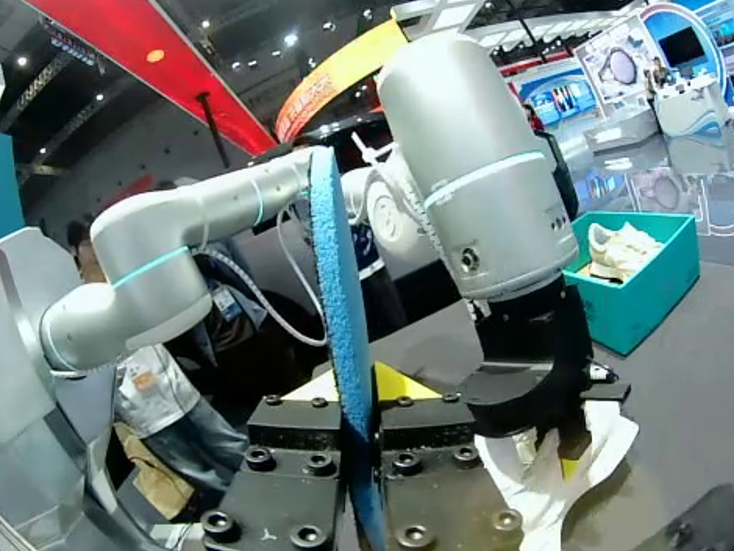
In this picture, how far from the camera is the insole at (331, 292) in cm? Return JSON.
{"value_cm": 8.9}
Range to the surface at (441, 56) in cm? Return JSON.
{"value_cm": 18.1}
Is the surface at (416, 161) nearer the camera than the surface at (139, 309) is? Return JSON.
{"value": true}
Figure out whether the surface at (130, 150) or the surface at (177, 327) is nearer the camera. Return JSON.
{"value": "surface at (177, 327)"}
